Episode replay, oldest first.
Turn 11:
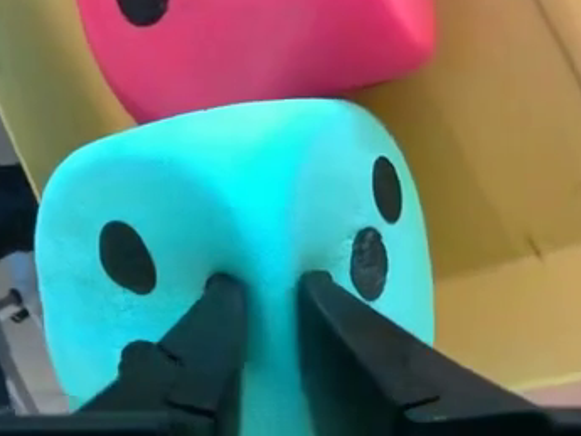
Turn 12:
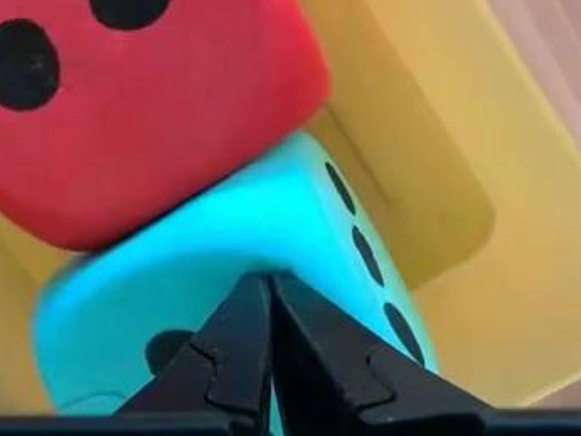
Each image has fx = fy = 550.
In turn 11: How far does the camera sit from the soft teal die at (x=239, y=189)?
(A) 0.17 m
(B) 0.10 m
(B) 0.10 m

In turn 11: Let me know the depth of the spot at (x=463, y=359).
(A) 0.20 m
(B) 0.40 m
(A) 0.20 m

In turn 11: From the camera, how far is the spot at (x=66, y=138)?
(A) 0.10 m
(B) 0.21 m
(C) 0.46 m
(B) 0.21 m

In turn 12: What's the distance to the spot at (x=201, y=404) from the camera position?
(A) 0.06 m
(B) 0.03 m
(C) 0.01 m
(A) 0.06 m

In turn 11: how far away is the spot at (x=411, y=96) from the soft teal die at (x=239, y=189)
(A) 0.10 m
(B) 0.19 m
(A) 0.10 m

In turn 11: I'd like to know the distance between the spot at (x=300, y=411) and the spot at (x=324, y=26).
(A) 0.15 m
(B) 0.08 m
(B) 0.08 m

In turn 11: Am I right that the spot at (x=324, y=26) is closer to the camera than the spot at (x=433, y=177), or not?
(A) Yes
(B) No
(A) Yes

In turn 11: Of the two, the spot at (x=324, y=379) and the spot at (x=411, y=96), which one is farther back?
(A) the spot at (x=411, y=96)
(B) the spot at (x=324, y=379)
(A) the spot at (x=411, y=96)

